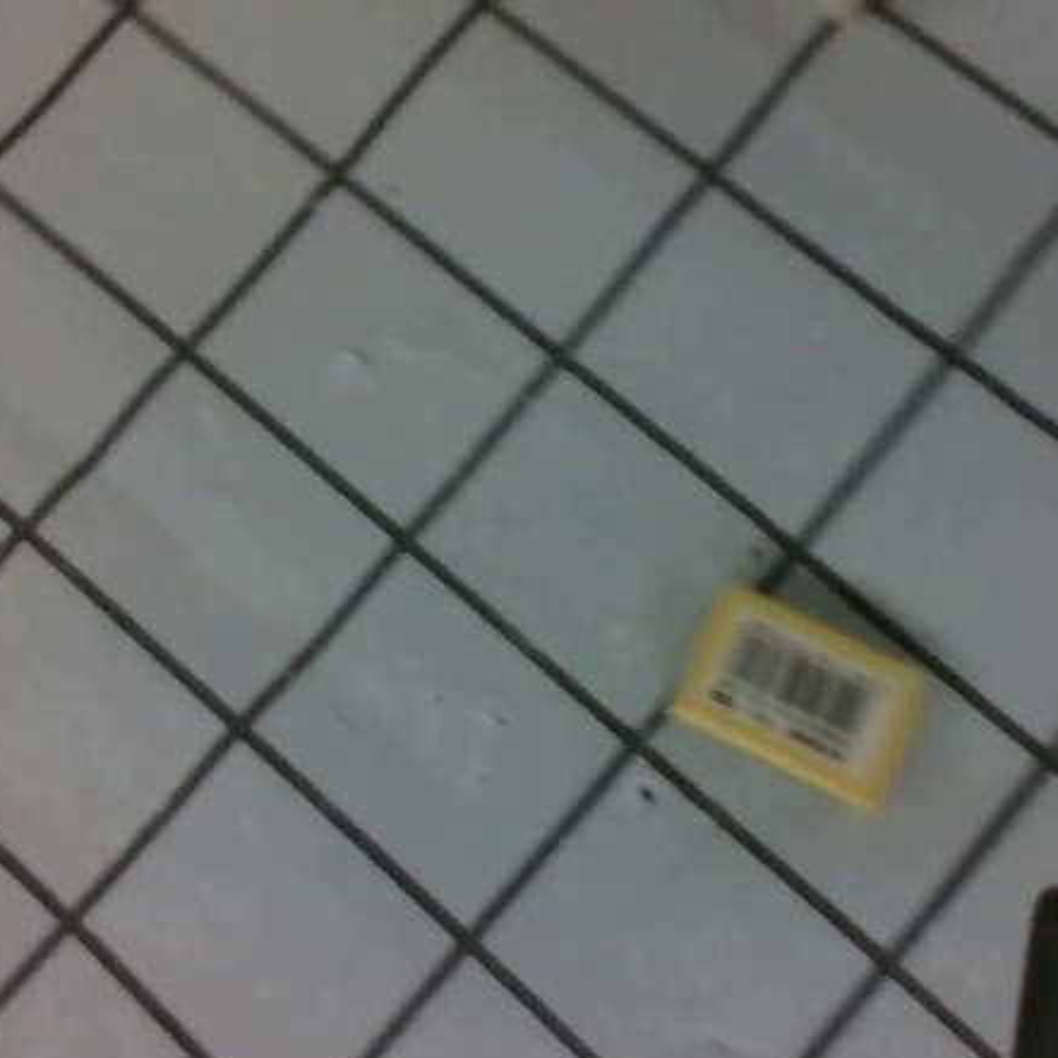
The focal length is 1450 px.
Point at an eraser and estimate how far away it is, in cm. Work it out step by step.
Location: (780, 684)
Edges: (695, 646), (906, 745)
Apparent size = √((906 - 695)² + (745 - 646)²) = 233 px
True size ≈ 3.8 cm
Depth = focal length × true size / apparent size = 1450 × 3.8 / 233 = 23.6 cm
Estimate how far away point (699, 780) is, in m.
0.240
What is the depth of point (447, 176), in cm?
26.0
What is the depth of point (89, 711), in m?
0.247
